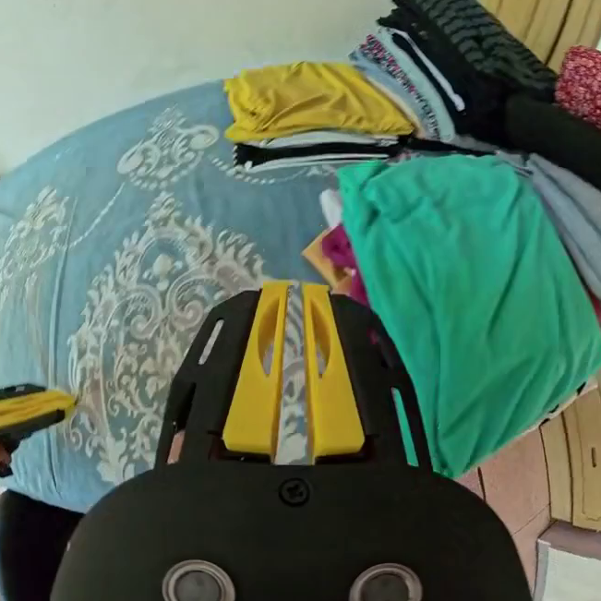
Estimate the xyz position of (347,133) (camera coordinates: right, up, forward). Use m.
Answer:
(0.106, 0.370, 0.503)

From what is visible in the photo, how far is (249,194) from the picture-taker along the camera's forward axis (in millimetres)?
506

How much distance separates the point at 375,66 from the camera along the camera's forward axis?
1.961 ft

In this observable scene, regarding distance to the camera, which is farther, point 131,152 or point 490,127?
point 131,152

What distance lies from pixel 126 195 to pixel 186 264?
0.299m

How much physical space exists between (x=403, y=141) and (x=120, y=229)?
70.0 centimetres

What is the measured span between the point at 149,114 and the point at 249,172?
0.571m

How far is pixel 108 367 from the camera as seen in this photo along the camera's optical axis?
36.8cm

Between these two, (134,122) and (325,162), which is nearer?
(325,162)

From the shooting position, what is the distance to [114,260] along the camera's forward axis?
0.448 metres

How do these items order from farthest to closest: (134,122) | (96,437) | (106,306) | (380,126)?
(134,122), (380,126), (106,306), (96,437)

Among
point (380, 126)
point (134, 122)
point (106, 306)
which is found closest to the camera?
point (106, 306)

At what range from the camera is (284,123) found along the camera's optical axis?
0.462m

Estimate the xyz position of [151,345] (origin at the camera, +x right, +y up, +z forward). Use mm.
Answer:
(-245, -76, 386)

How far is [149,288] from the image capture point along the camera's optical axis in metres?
0.426

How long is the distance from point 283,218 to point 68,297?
1.596 feet

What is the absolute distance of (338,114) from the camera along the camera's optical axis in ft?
1.609

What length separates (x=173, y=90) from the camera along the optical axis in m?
0.744

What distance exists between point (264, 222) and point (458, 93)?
56.3cm

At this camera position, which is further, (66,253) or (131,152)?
(131,152)

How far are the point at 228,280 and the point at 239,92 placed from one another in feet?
1.631

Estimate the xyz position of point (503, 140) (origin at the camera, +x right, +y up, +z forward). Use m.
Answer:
(0.535, 0.412, 0.478)

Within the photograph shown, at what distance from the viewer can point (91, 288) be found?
42.5 cm
